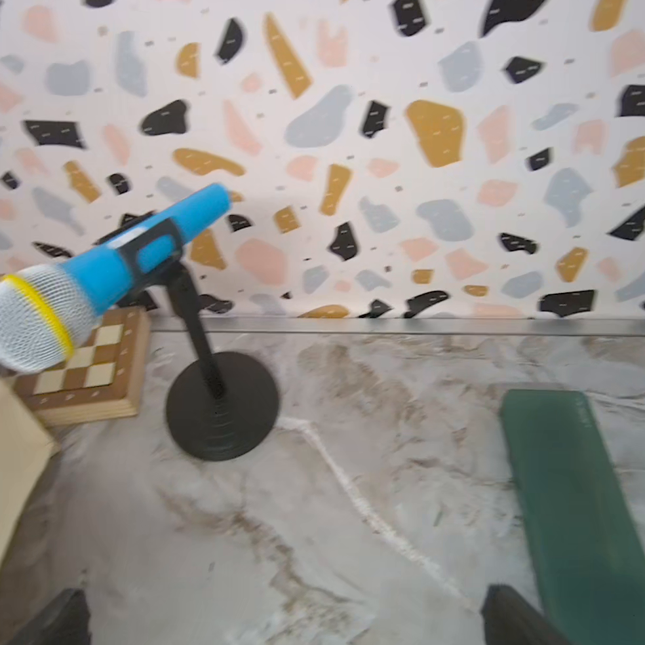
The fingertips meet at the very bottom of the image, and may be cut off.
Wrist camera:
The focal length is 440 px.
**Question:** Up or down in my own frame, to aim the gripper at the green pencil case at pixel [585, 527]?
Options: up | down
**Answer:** down

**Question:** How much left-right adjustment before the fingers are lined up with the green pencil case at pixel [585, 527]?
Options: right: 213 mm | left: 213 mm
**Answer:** right: 213 mm

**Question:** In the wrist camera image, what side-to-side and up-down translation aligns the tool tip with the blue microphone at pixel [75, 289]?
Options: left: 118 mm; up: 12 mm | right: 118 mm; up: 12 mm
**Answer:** left: 118 mm; up: 12 mm

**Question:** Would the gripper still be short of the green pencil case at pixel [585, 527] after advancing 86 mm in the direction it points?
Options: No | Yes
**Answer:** Yes

